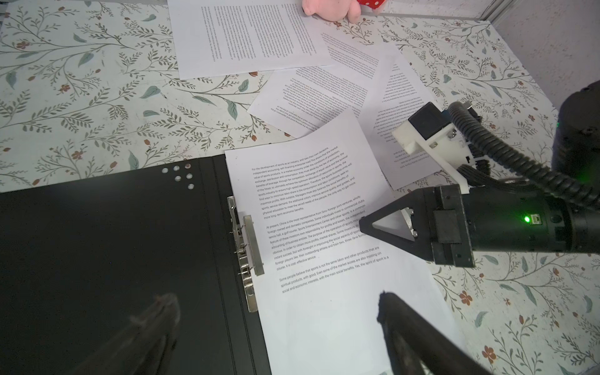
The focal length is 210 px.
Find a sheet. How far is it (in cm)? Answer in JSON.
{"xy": [232, 37], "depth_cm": 41.0}
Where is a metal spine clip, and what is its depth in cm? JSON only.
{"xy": [244, 249], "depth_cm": 26.9}
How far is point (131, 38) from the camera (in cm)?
36.8
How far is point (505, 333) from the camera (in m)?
0.289
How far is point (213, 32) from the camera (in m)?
0.406
